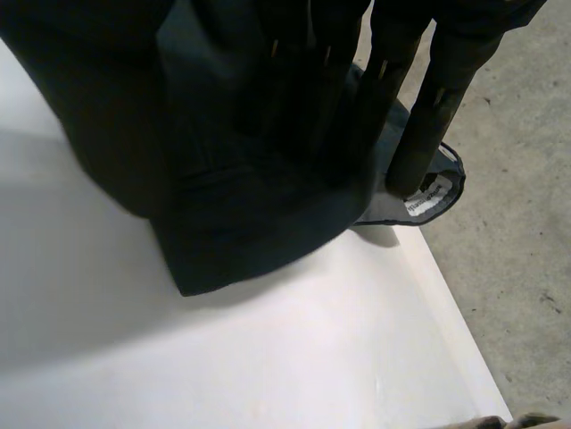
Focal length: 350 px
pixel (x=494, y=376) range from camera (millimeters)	485
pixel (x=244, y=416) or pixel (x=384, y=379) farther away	pixel (x=384, y=379)
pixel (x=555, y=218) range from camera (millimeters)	458
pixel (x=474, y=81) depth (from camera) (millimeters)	521
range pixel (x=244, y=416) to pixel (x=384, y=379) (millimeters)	118
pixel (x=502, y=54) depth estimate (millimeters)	502
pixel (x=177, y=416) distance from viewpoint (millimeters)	108
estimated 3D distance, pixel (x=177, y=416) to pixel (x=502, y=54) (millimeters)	602
